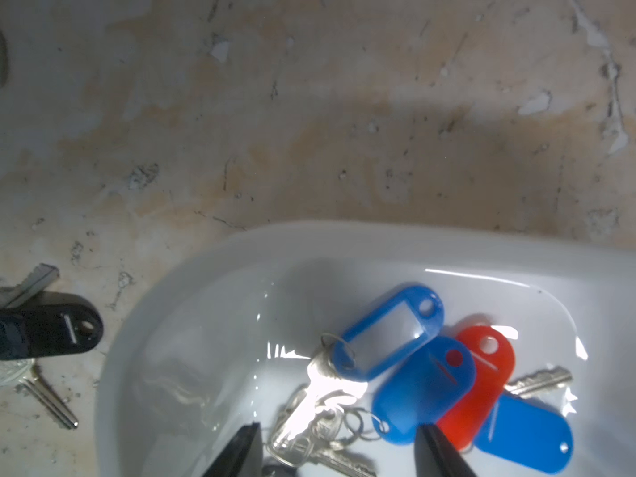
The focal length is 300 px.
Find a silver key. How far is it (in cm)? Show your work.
Location: (546, 381)
Opposite edges: (509, 392), (570, 372)
Span in pixels = √((570 − 509)² + (392 − 372)²) = 64 px
Physical span ≈ 2.5 cm
Depth = focal length × physical span ÷ span in pixels = 300 × 2.5 ÷ 64 = 11.7 cm
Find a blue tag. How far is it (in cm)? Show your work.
Location: (435, 377)
Opposite edges: (378, 431), (466, 348)
Span in pixels = √((466 − 378)² + (431 − 348)²) = 121 px
Physical span ≈ 4.6 cm
Depth = focal length × physical span ÷ span in pixels = 300 × 4.6 ÷ 121 = 11.4 cm
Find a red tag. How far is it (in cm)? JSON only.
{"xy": [462, 421], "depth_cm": 11.0}
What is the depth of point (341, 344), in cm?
11.7
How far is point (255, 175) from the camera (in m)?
0.11
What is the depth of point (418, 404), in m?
0.11
